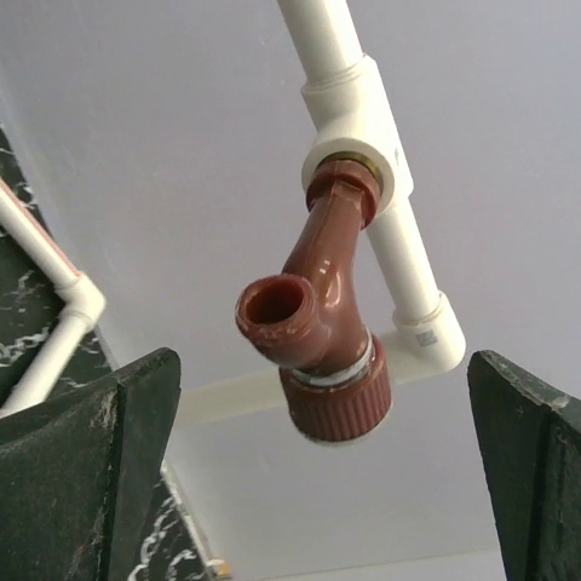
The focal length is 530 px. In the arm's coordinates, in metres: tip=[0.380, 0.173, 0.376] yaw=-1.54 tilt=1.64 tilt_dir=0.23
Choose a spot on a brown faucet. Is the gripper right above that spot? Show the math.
Brown faucet: at (297, 315)
Spot straight below the gripper: (321, 357)
Offset right in the image ≈ -0.025 m
Offset up in the image ≈ -0.012 m, ignoring height (the point only appears above the landing spot because of the viewpoint)
Image right, in the arm's axes = (cos(yaw), sin(yaw)) = (cos(-1.54), sin(-1.54)) = (0.031, -1.000)
Image up, in the arm's axes = (-sin(yaw), cos(yaw)) = (1.000, 0.031)
Move = offset right × image right + offset up × image up = -0.025 × (0.031, -1.000) + (-0.012) × (1.000, 0.031) = (-0.013, 0.025) m
New position = tip + move = (0.380, 0.173) + (-0.013, 0.025) = (0.367, 0.198) m
Length of the move = √((-0.013)² + 0.025²) = 0.028 m
Lined up (within 0.02 m)? 0.028 ≥ 0.02, so no
